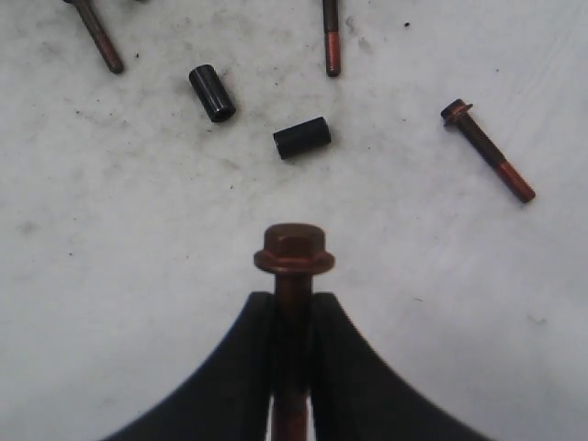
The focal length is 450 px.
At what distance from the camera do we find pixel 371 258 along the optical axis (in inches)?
10.92

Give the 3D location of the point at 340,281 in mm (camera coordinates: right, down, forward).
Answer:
(27, 49, 276)

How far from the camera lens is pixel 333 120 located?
295 millimetres

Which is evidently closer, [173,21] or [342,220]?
[342,220]

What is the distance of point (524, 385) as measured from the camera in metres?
0.258

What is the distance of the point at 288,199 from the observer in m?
0.288

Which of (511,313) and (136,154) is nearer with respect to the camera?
(511,313)

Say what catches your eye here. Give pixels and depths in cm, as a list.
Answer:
- bolt (292, 261): 10.9 cm

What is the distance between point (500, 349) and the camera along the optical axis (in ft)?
0.862

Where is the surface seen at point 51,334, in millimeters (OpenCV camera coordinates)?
(-151, 83, 282)

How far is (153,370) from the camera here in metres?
0.274

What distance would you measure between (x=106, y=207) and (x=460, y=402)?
9.70 inches

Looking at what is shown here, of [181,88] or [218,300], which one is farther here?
[181,88]

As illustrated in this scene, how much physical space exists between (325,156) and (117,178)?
5.42 inches

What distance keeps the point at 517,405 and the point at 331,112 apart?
20.5 cm

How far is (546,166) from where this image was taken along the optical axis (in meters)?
0.281

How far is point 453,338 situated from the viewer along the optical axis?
266 millimetres

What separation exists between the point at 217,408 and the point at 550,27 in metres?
0.325
